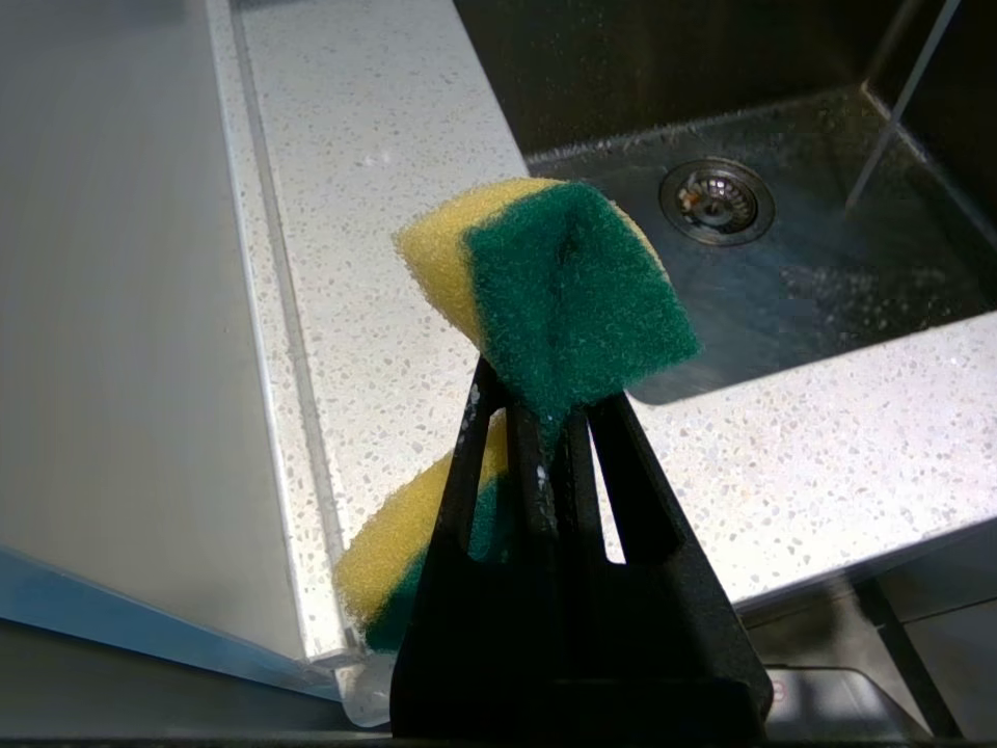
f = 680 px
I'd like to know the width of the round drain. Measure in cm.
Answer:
11.4
